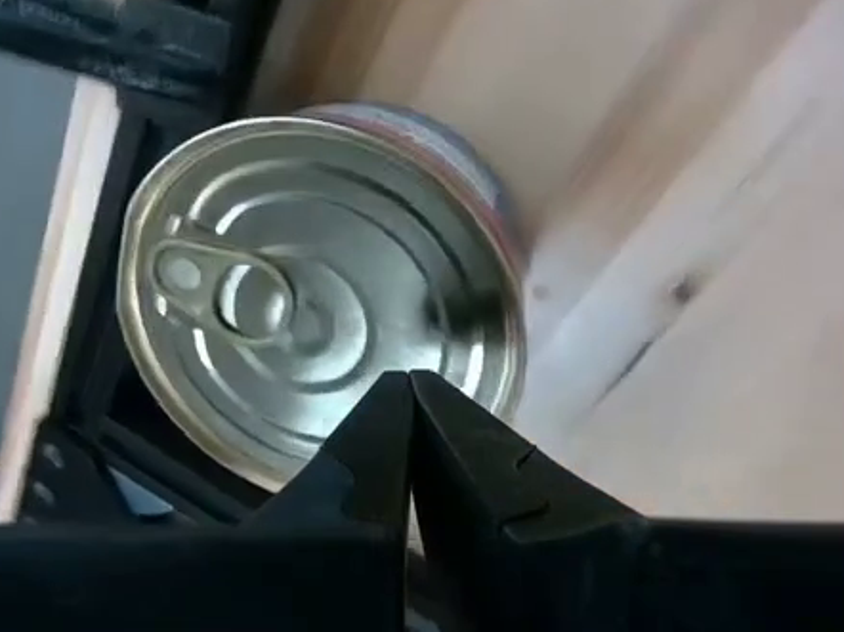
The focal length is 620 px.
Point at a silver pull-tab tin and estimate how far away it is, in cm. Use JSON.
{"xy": [314, 298], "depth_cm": 12.8}
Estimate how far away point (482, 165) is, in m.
0.138
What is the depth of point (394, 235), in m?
0.120
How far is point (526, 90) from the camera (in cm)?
13.2
